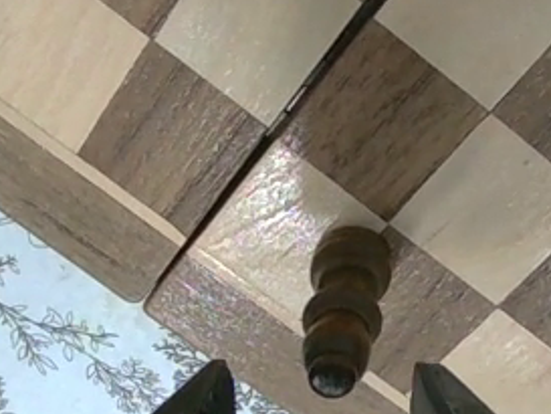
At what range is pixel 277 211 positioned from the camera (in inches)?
7.19

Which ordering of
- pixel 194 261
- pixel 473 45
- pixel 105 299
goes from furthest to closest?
1. pixel 105 299
2. pixel 194 261
3. pixel 473 45

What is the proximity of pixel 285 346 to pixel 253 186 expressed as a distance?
1.52 inches

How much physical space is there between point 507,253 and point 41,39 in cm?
10.3

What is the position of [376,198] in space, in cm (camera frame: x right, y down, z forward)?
(2.1, -0.1, 17.7)

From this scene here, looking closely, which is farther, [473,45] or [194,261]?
[194,261]

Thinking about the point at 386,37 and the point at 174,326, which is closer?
the point at 386,37

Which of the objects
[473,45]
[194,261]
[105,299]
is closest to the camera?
[473,45]

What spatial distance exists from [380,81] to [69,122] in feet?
0.212

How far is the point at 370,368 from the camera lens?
0.636 feet

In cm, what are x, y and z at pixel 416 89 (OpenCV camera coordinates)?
(2.7, -2.2, 16.7)

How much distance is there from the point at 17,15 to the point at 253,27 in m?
0.048

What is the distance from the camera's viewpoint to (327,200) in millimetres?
180

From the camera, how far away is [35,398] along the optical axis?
0.819 feet

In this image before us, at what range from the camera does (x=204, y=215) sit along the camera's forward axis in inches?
7.45

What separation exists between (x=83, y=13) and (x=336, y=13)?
4.9 cm

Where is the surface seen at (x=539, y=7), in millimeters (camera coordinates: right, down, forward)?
(47, -36, 156)

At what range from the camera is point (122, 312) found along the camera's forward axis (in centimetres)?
23.2

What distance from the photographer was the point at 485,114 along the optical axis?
166 mm

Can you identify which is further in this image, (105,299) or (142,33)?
(105,299)

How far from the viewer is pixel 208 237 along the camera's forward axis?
18.8cm

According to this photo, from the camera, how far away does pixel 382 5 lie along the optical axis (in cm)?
16.2

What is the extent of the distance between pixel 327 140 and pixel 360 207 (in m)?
0.015
